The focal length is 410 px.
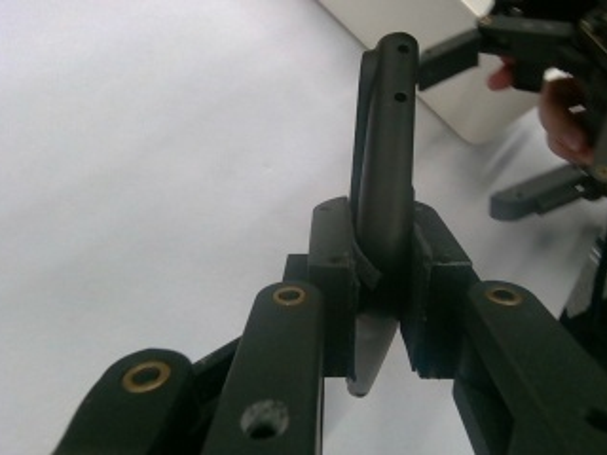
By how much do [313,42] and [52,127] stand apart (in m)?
0.210

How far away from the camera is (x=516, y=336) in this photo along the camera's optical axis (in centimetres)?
6.0

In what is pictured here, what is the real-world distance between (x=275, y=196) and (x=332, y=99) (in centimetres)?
10.5

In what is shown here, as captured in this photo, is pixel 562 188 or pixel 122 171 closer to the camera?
pixel 562 188

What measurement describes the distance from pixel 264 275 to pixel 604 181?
191 mm

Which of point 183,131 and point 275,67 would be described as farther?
point 275,67

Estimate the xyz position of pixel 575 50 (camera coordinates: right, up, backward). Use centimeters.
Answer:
(13.8, 9.0, -19.9)

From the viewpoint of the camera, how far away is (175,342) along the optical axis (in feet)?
0.788

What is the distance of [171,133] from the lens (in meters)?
0.286

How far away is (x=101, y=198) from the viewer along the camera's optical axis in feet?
0.845

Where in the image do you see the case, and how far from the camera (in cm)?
(384, 162), 9.4 cm

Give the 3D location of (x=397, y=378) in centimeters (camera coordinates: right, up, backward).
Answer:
(6.3, -10.0, -27.0)

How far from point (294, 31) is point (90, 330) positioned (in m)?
0.276

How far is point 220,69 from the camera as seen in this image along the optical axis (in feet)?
1.038

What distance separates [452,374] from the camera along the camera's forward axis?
8.2cm

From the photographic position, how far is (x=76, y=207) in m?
0.252

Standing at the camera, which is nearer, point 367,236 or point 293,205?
point 367,236

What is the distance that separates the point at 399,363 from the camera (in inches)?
10.79
